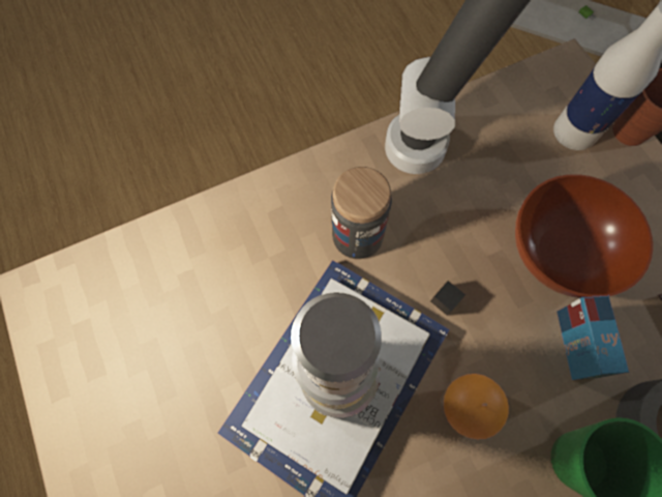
Estimate depth: the jar at (360,211). (Unit: centimetres)
Answer: The depth is 50 centimetres.
Distance of point (473,412) from the lens? (Unit: centimetres)
Answer: 50 centimetres, roughly.
How far does the camera sit from the cube at (447,297)? (Unit: centimetres)
Answer: I'd estimate 58 centimetres.
What is the Euclidean distance between the bowl at (583,237) and the cube at (447,297)? (Unit: centimetres)
Answer: About 21 centimetres apart.
